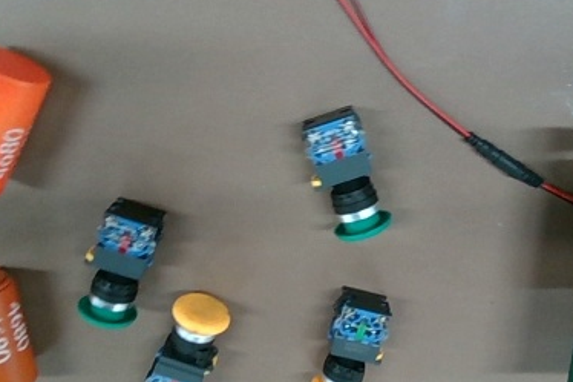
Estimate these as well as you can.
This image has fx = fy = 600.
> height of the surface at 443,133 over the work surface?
0.000 meters
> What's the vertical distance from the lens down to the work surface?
0.368 meters
